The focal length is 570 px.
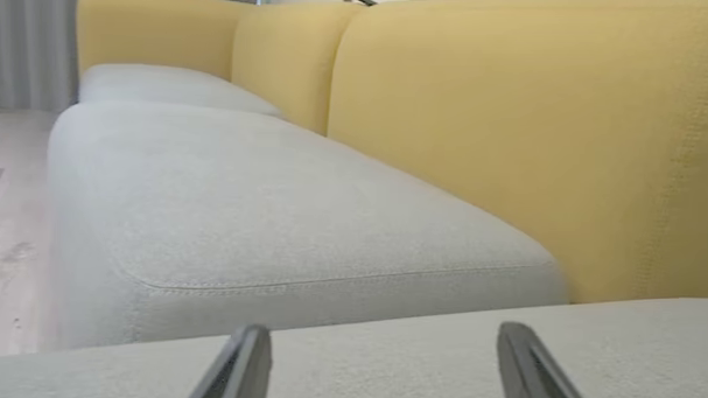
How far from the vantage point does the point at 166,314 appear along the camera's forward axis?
48.3 centimetres

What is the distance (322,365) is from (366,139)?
1142mm

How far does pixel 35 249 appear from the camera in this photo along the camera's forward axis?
4.596 ft

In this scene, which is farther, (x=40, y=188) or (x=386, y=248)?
(x=40, y=188)

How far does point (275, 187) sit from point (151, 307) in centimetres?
27.6

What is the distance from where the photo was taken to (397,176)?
0.980 meters

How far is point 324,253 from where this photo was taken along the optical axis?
57.8cm

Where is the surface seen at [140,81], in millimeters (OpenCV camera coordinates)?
(-716, -388, 2032)

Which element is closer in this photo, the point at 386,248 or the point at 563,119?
the point at 386,248

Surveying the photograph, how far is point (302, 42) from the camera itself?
6.077 ft

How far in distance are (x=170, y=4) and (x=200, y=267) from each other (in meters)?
2.425

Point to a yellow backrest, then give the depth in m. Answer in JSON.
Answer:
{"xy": [567, 118], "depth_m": 0.813}

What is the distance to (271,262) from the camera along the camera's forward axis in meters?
0.546

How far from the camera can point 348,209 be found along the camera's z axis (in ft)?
2.242

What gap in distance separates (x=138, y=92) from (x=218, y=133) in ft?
2.709

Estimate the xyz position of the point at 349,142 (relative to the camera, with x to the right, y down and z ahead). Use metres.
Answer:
(-0.011, -0.140, 1.515)

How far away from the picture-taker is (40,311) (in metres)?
1.105

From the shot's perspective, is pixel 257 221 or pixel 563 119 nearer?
pixel 257 221
